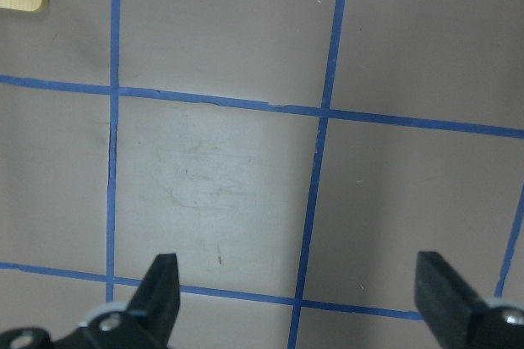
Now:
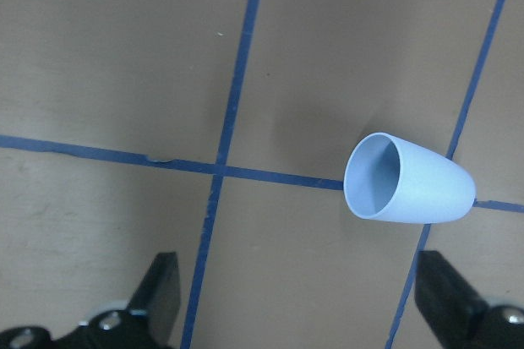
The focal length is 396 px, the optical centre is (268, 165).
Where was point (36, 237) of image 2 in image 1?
[193, 166]
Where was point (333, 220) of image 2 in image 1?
[429, 156]
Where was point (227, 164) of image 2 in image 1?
[331, 107]
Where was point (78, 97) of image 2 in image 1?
[219, 61]
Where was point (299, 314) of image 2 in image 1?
[401, 244]
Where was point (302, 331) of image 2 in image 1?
[405, 261]
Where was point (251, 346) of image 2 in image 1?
[358, 269]
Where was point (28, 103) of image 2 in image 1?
[187, 68]
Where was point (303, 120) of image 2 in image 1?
[395, 66]
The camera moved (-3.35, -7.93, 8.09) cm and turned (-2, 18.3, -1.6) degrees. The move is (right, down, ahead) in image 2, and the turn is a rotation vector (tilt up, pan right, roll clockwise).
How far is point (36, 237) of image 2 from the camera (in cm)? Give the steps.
Match in image 1: (193, 166)
Lens distortion: small
With the camera's turn undone = (193, 166) rotated by (2, -18.3, 1.6) degrees = (48, 147)
Parallax in y = 147 - 237 = -90 px
Pixels from centre = 147 - 165 = -18 px
Depth = (focal length * move down - pixels from centre * move ahead) / parallax = (396 * (-7.93) - (-18) * 8.09) / (-90) = (-3140.28 - (-145.62)) / (-90) = -2994.66 / (-90) = 33.3 cm
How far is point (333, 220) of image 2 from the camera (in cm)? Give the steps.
Match in image 1: (429, 156)
Lens distortion: small
With the camera's turn undone = (429, 156) rotated by (2, -18.3, 1.6) degrees = (295, 146)
Parallax in y = 146 - 220 = -74 px
Pixels from centre = 146 - 165 = -19 px
Depth = (focal length * move down - pixels from centre * move ahead) / parallax = (396 * (-7.93) - (-19) * 8.09) / (-74) = (-3140.28 - (-153.71)) / (-74) = -2986.57 / (-74) = 40.4 cm
